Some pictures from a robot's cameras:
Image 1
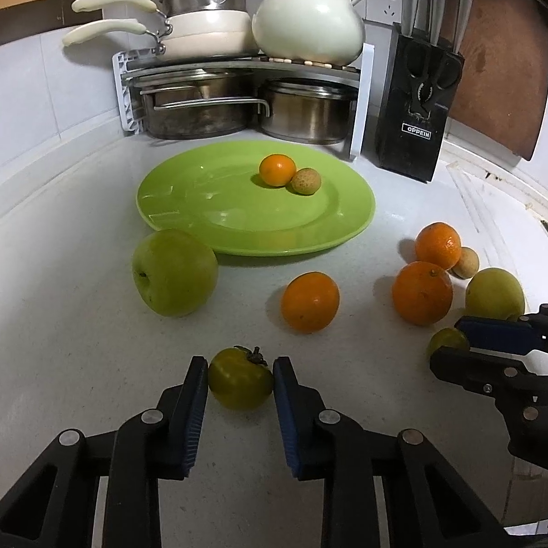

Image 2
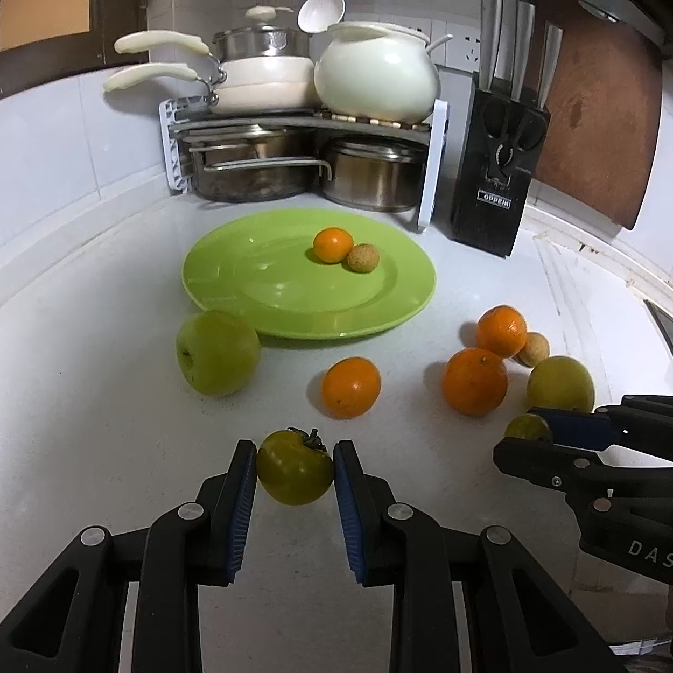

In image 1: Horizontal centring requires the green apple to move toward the right.
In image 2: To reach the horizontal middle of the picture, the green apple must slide right.
